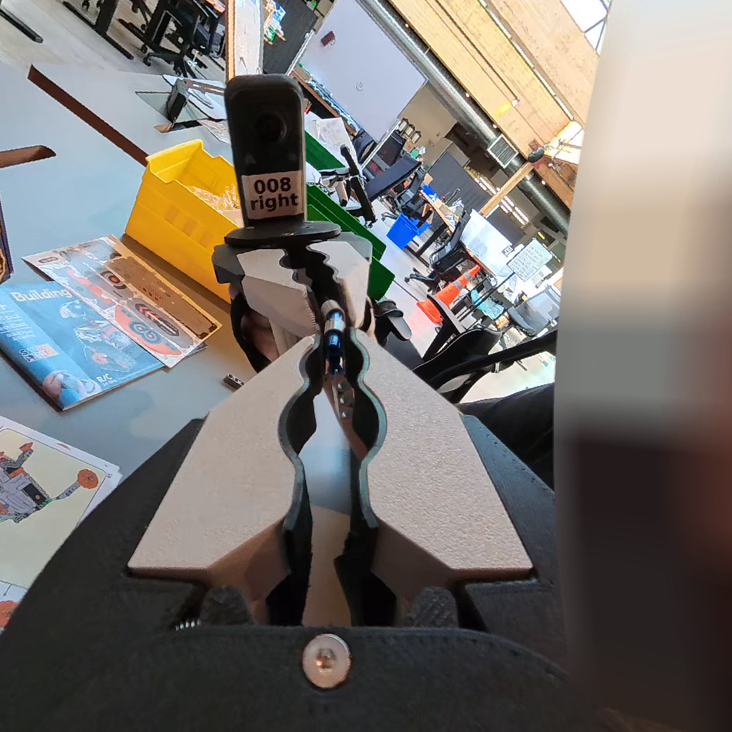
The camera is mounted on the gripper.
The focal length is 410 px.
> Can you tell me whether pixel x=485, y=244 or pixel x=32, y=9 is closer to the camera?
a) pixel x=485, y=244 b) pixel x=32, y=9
b
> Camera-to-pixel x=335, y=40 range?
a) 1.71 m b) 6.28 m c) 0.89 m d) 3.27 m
d
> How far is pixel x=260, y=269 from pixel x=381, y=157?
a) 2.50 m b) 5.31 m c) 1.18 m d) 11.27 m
b
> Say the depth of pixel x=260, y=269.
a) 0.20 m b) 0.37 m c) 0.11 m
a
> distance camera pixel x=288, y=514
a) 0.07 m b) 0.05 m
a
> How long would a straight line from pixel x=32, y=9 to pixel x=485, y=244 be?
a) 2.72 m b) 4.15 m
b
